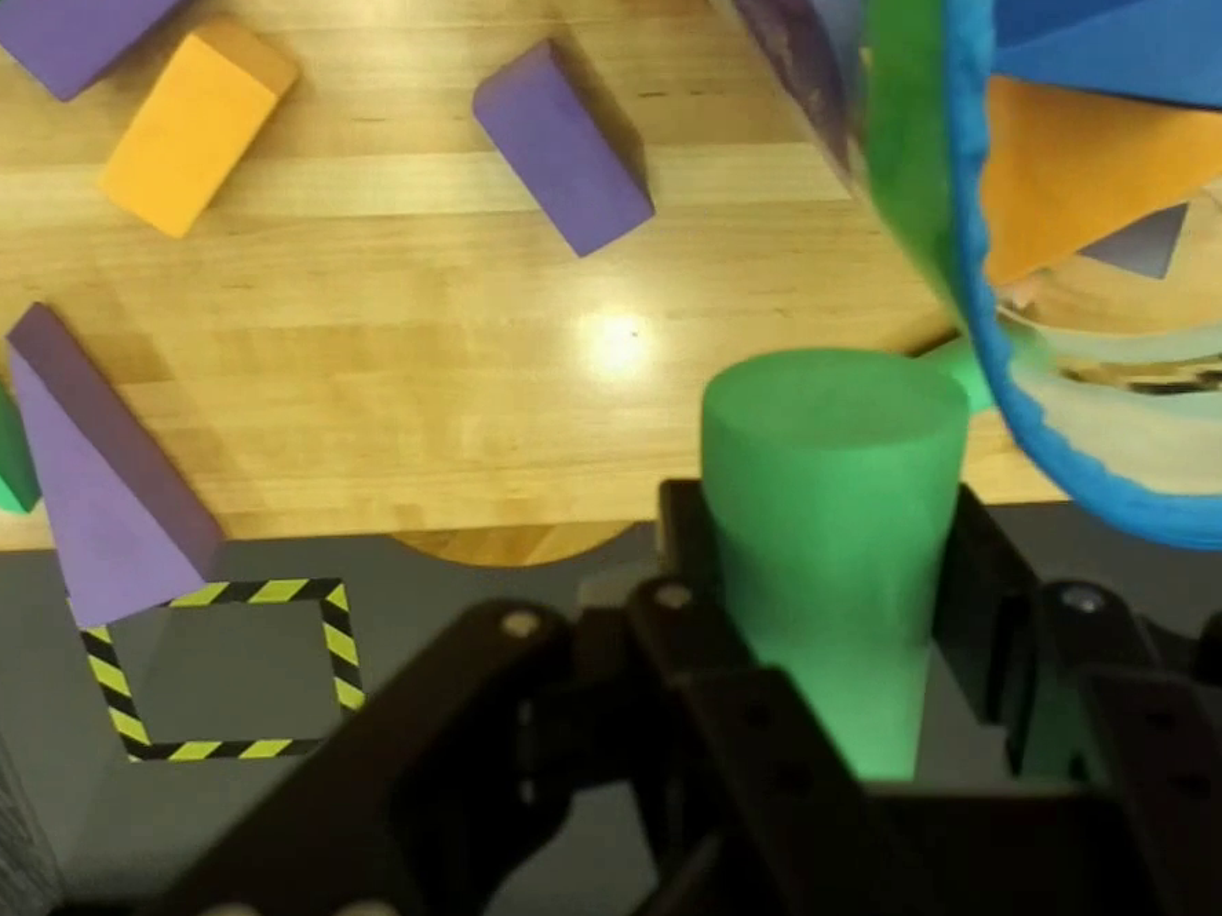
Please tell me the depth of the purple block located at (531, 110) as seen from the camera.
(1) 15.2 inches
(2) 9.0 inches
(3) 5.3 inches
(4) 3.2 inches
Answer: 1
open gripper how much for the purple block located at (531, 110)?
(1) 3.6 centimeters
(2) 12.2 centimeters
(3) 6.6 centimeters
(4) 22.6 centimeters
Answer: 1
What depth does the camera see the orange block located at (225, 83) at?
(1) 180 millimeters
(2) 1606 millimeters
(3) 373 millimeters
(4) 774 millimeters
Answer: 3
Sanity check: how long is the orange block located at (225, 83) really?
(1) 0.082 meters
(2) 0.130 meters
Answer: 1
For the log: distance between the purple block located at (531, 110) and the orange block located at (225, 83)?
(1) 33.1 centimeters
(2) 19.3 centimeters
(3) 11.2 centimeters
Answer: 3
